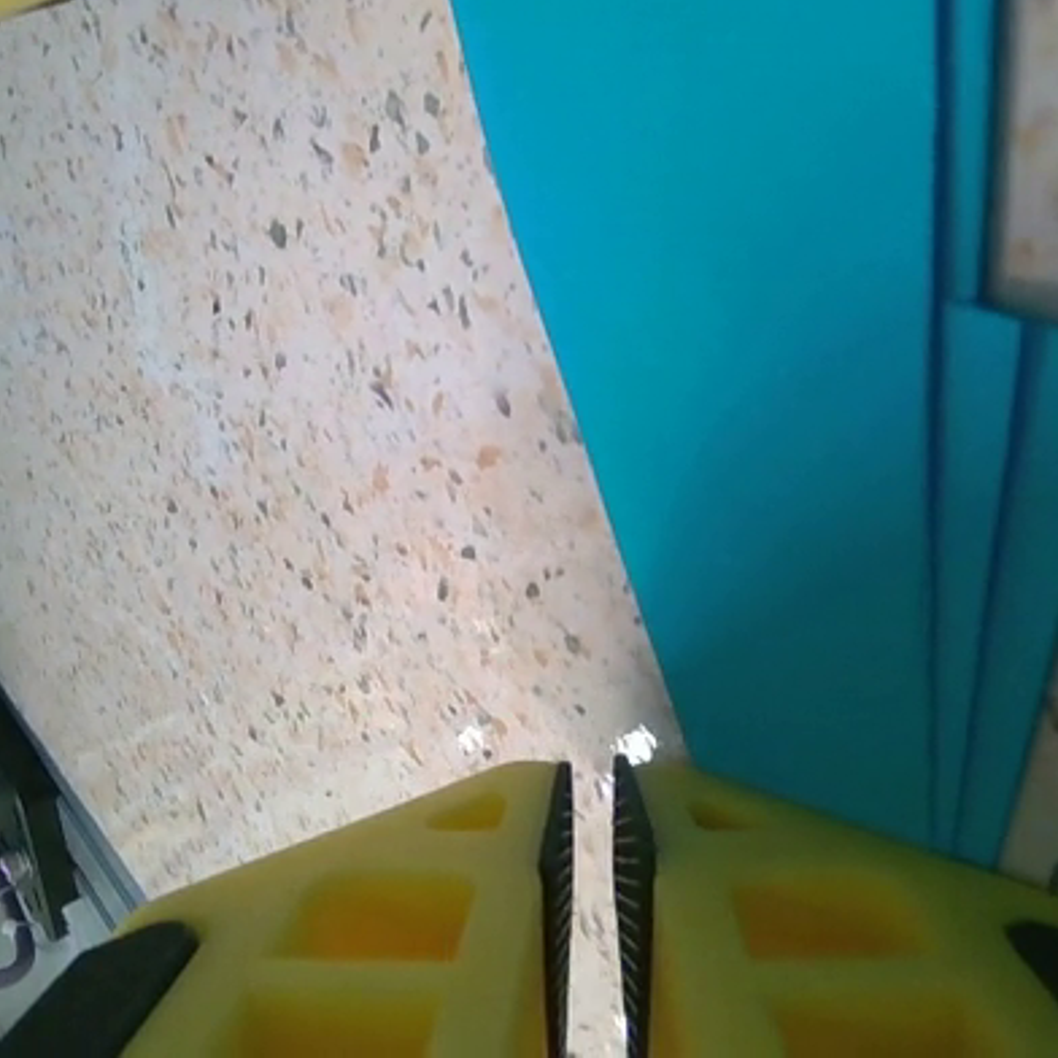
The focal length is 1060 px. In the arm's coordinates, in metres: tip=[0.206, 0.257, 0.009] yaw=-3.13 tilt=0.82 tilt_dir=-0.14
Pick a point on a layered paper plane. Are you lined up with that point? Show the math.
Layered paper plane: pixel (767, 168)
Where the gripper would land, going straight down: (642, 783)
Error right in the picture: about 0.013 m
Error up in the picture: about 0.057 m
Picture right, in the arm's axes = (cos(yaw), sin(yaw)) = (cos(-3.13), sin(-3.13)) = (-1.000, -0.012)
Picture up, in the arm's axes = (-sin(yaw), cos(yaw)) = (0.012, -1.000)
Move = error right * picture right + error up * picture up = 0.013 * (-1.000, -0.012) + 0.057 * (0.012, -1.000) = (-0.012, -0.057) m
Target = tip + move = (0.206, 0.257) + (-0.012, -0.057) = (0.194, 0.200) m
Length of the move = sqrt((-0.012)^2 + (-0.057)^2) = 0.058 m
Lined up (within 0.02 m)? 0.058 >= 0.02, so no
